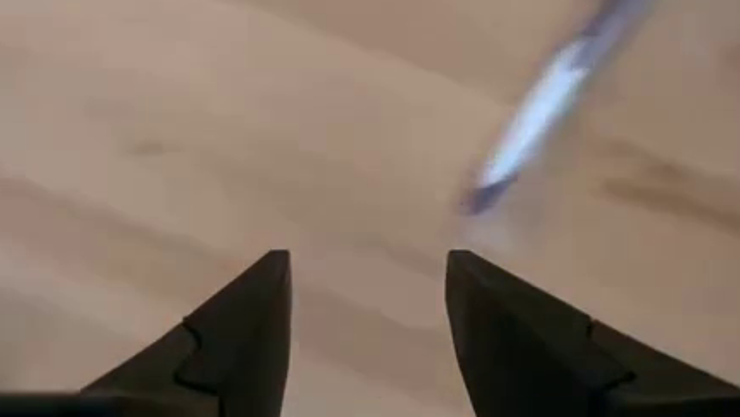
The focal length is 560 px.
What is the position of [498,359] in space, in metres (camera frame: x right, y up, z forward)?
(0.019, -0.023, 0.087)

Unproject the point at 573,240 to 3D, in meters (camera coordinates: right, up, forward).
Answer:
(0.076, -0.012, 0.217)

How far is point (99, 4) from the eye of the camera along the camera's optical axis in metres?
0.200

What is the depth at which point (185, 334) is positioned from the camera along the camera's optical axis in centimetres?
6.9

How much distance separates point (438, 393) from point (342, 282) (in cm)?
5.9

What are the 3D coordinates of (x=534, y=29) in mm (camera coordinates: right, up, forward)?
(59, 65, 204)

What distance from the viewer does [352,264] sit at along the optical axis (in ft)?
0.716

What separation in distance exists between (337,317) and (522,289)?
14.1cm

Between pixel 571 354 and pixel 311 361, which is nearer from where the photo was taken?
pixel 571 354

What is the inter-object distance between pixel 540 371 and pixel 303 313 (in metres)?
0.156

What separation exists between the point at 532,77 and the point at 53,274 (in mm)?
204

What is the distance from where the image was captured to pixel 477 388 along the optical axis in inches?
3.73

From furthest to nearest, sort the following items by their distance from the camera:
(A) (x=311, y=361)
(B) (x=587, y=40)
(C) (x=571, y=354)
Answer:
(A) (x=311, y=361)
(B) (x=587, y=40)
(C) (x=571, y=354)

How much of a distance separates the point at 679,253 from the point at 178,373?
0.209 meters

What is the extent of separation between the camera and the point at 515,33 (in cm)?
20.4

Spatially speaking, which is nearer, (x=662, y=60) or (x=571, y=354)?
(x=571, y=354)

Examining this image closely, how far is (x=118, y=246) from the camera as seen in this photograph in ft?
0.710

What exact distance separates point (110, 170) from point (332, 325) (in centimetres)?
10.7

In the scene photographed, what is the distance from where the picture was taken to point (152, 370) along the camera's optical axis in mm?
60

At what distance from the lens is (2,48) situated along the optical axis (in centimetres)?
20.2

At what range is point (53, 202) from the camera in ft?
0.699

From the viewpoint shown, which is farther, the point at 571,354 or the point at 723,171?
the point at 723,171

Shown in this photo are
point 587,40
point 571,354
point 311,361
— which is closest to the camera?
point 571,354
